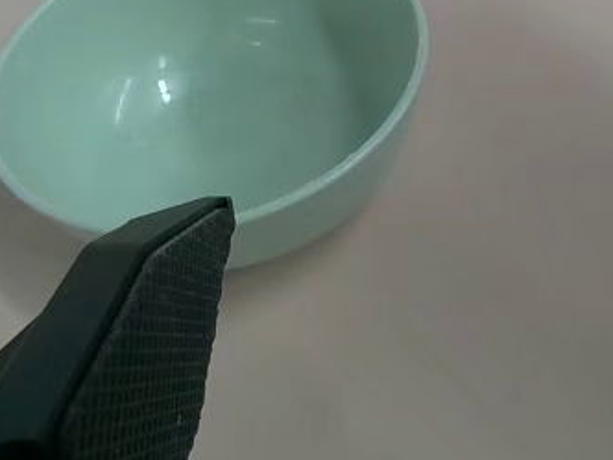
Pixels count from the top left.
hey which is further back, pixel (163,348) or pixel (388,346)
pixel (388,346)
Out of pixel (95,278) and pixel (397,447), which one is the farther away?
pixel (397,447)
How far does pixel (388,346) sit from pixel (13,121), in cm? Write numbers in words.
thirteen centimetres
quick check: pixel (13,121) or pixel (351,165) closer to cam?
pixel (351,165)
